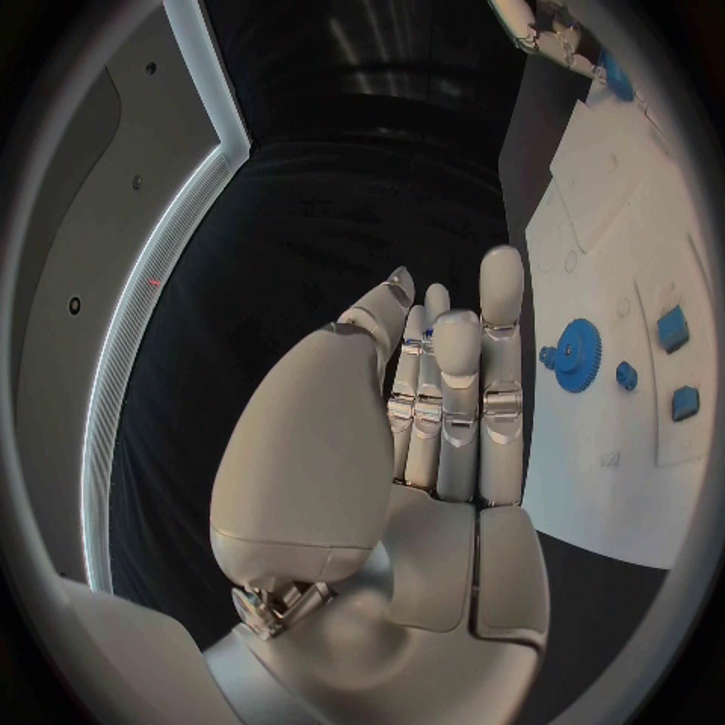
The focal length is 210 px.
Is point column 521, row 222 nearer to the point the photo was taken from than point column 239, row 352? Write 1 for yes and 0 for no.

1

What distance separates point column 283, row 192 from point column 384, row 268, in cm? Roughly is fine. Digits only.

66

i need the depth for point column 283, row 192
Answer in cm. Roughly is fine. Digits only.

86

